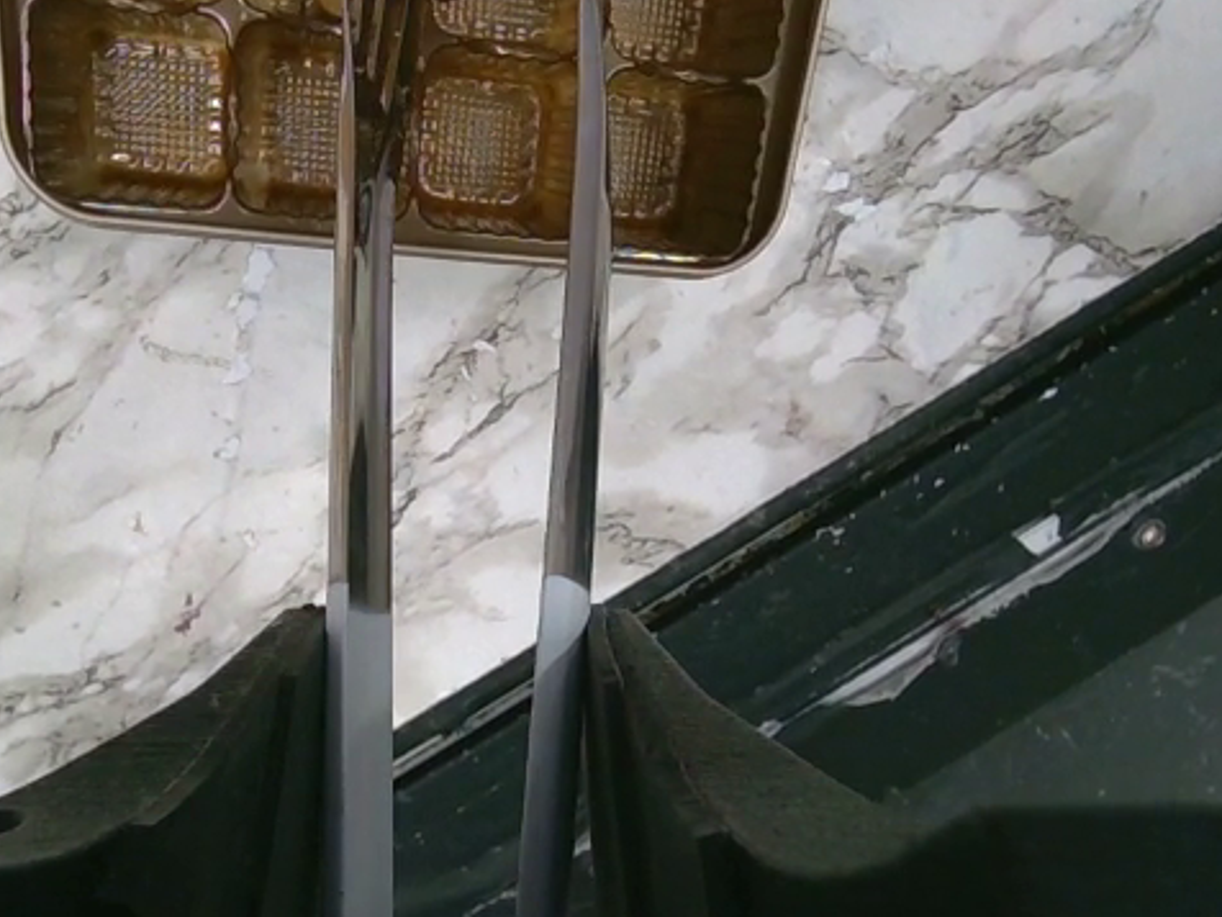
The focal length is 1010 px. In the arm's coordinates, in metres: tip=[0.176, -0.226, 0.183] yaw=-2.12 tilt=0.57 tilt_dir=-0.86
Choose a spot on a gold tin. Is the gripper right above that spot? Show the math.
Gold tin: at (170, 93)
Going straight down, the gripper lands at: (376, 385)
Error right in the image ~ -0.051 m
Error up in the image ~ 0.082 m
Image right, in the arm's axes = (cos(yaw), sin(yaw)) = (cos(-2.12), sin(-2.12)) = (-0.522, -0.853)
Image up, in the arm's axes = (-sin(yaw), cos(yaw)) = (0.853, -0.522)
Move = error right * image right + error up * image up = -0.051 * (-0.522, -0.853) + 0.082 * (0.853, -0.522) = (0.097, 0.001) m
Goal = tip + move = (0.176, -0.226) + (0.097, 0.001) = (0.273, -0.225) m
Distance to move = sqrt(0.097**2 + 0.001**2) = 0.097 m
Lined up (within 0.02 m)? 0.097 >= 0.02, so no
